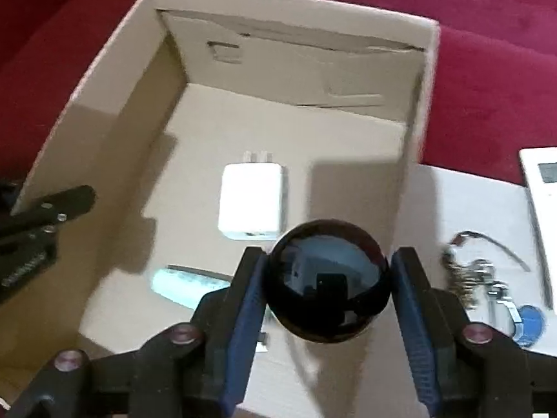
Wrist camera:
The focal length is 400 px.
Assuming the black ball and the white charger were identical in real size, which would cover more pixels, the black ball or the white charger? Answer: the black ball
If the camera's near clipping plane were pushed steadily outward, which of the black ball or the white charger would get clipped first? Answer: the black ball
